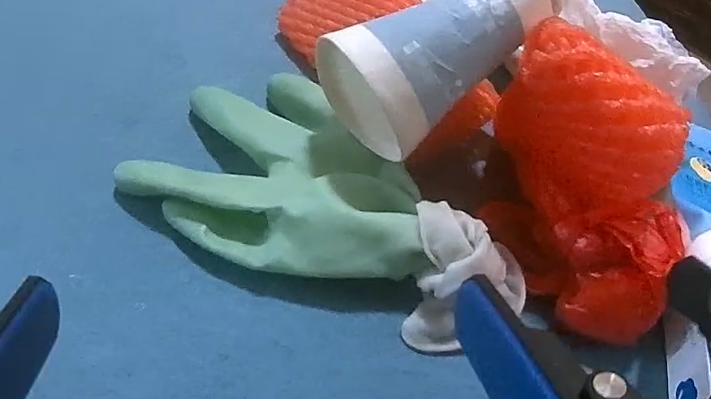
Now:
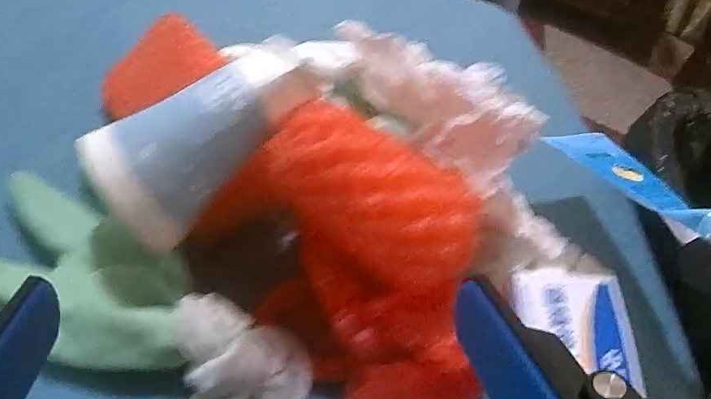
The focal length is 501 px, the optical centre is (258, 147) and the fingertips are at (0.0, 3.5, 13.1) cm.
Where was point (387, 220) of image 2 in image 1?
[624, 124]
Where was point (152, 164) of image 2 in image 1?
[414, 60]
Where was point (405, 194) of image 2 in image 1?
[639, 101]
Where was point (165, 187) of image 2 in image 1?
[425, 84]
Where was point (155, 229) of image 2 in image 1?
[411, 127]
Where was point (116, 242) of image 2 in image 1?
[338, 151]
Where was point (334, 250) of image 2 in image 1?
[565, 159]
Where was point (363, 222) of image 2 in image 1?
[603, 126]
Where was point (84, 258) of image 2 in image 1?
[300, 166]
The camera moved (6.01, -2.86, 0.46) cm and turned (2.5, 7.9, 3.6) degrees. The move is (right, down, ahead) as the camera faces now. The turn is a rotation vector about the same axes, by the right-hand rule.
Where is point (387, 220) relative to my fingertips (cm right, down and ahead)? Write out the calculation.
Same point in image 1: (624, 124)
Lens distortion: too large to triangulate
Estimated depth ≈ 13.7 cm
Right of the camera = (x − centre x) × depth ÷ focal length = (387 − 258) × 13.7 ÷ 501 = 3.5 cm
Down from the camera = (y − centre y) × depth ÷ focal length = (220 − 147) × 13.7 ÷ 501 = 2.0 cm
From the fingertips = (right, down, depth) − fingertips = (3.5, 2.0, 13.7) − (0.0, 3.5, 13.1) = (3.5, -1.5, 0.6) cm
Between the fingers? maybe
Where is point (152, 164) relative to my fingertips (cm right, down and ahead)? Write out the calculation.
Same point in image 1: (414, 60)
Lens distortion: small
With the camera's turn undone = (414, 60) rotated by (-2.5, -7.9, -3.6) degrees = (335, 78)
Shift in x = 335 − 152 = 183 px
Pixels from centre = 335 − 258 = 77 px
Depth = (focal length × move right − pixels from centre × move ahead) ÷ shift = (501 × 6.01 − 77 × 0.46) ÷ 183 = (3011.01 − 35.42) ÷ 183 = 2975.59 ÷ 183 = 16.3 cm
Right of the camera = (x − centre x) × depth ÷ focal length = (152 − 258) × 16.3 ÷ 501 = -3.4 cm
Down from the camera = (y − centre y) × depth ÷ focal length = (164 − 147) × 16.3 ÷ 501 = 0.6 cm
From the fingertips = (right, down, depth) − fingertips = (-3.4, 0.6, 16.3) − (0.0, 3.5, 13.1) = (-3.4, -2.9, 3.2) cm
Between the fingers? no
